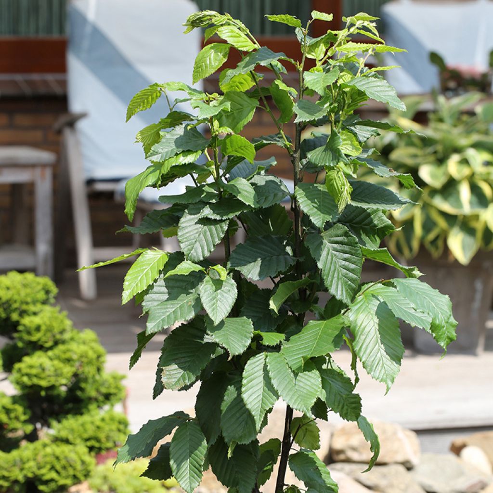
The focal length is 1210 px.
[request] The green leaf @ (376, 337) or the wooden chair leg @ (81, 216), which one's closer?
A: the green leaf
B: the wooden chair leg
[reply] A
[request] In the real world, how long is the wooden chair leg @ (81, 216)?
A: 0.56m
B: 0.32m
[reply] A
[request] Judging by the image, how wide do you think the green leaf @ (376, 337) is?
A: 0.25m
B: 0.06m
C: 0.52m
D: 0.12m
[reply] B
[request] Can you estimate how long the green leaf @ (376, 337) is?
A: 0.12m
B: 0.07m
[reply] A
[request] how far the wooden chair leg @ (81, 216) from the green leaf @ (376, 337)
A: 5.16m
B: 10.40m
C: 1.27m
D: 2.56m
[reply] D
